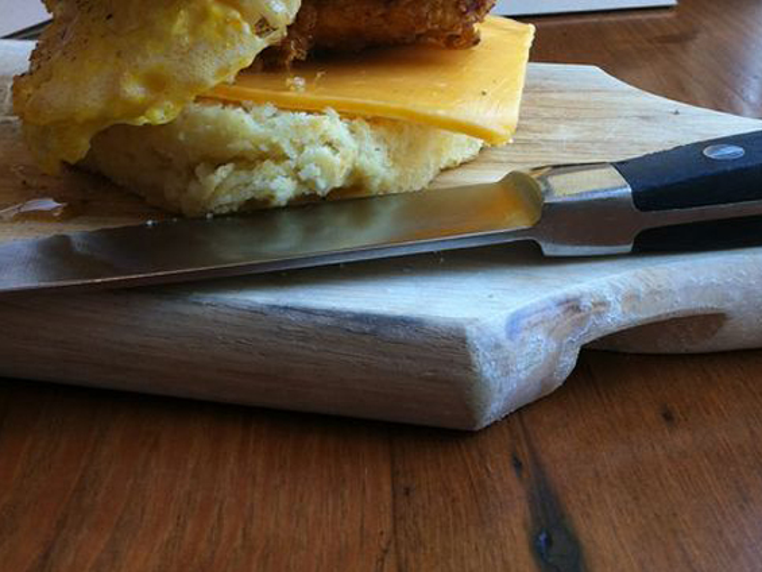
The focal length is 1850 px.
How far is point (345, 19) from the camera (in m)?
0.401
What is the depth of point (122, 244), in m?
0.353
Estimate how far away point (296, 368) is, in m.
0.330
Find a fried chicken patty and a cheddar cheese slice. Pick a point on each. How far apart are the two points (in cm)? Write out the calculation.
Fried chicken patty: at (385, 22), depth ≈ 40.4 cm
Cheddar cheese slice: at (409, 82), depth ≈ 39.7 cm
Offset across the image ≈ 1.5 cm
Depth offset = 40.4 − 39.7 = 0.7 cm
Straight-line distance = √(offset across the image² + depth offset²) = √(1.5² + 0.7²) = 1.7 cm
